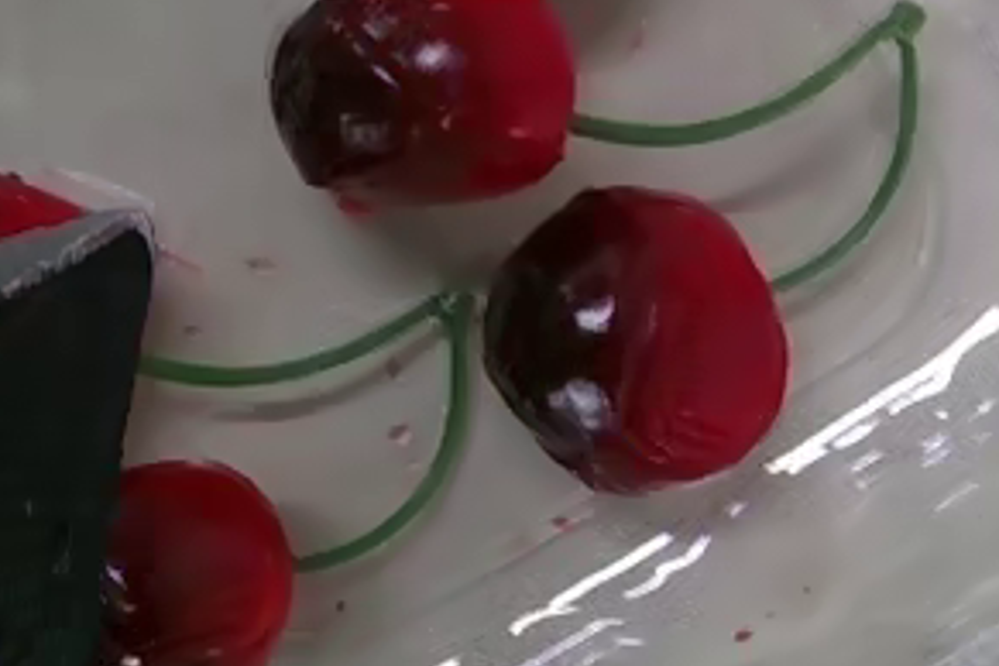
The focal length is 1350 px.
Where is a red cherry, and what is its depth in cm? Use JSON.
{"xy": [633, 324], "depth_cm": 13.4}
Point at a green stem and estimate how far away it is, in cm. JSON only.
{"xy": [664, 135], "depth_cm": 15.6}
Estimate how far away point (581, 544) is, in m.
0.155
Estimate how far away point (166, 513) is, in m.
0.138
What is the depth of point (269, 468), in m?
0.155
